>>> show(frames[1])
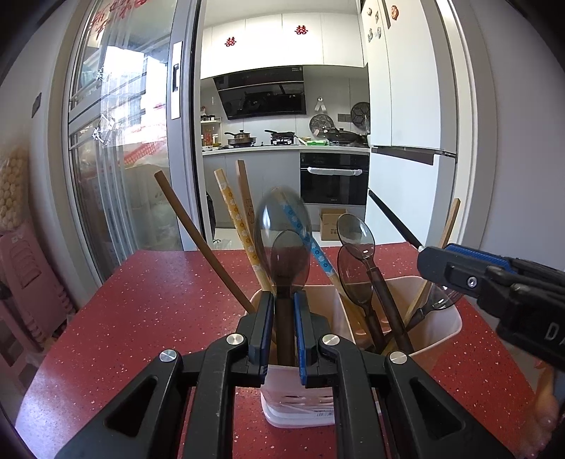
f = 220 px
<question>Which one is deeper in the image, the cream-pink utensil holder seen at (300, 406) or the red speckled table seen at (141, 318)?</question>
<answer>red speckled table</answer>
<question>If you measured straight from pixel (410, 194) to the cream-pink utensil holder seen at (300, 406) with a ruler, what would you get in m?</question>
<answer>0.724</answer>
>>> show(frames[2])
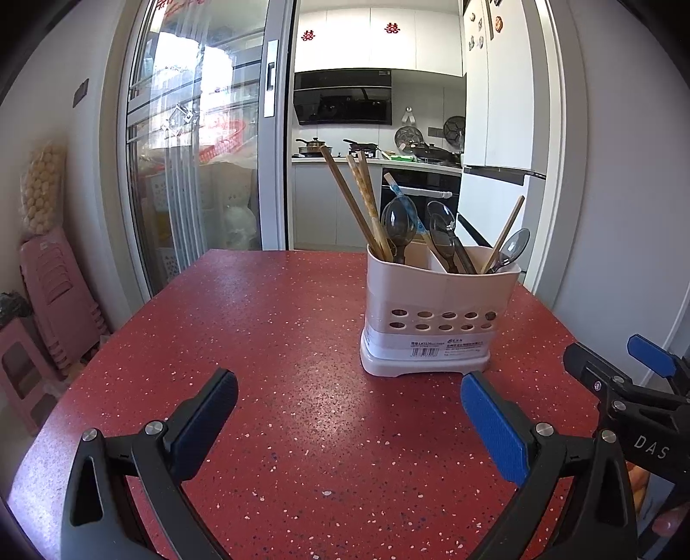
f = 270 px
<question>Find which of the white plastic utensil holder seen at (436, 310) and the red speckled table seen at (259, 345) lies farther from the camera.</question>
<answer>red speckled table</answer>
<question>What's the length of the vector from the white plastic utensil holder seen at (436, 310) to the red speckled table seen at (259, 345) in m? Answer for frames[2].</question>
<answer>0.216</answer>
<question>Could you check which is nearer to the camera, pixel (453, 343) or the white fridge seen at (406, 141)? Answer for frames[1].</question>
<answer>pixel (453, 343)</answer>
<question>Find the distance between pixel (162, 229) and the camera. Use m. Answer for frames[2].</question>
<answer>0.776</answer>
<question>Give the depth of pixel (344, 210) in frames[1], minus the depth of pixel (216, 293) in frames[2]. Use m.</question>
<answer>1.390</answer>
